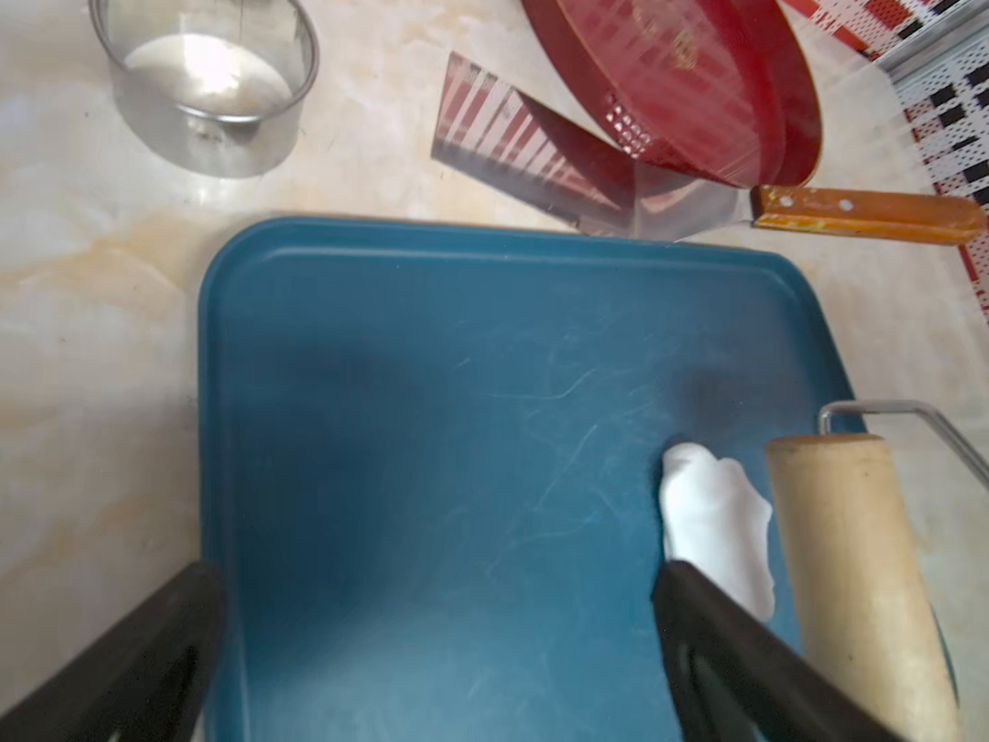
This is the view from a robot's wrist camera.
Say which of the blue tray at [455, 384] and the small steel cup is closer to the gripper's fingertips.
1) the blue tray 2) the small steel cup
=> 1
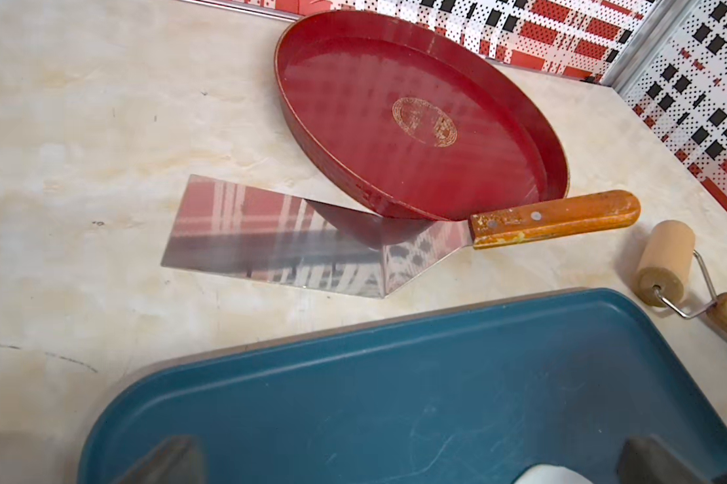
Say which of the dark blue plastic tray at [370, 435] and the wooden roller at [663, 271] is closer to the gripper's fingertips.
1) the dark blue plastic tray 2) the wooden roller
=> 1
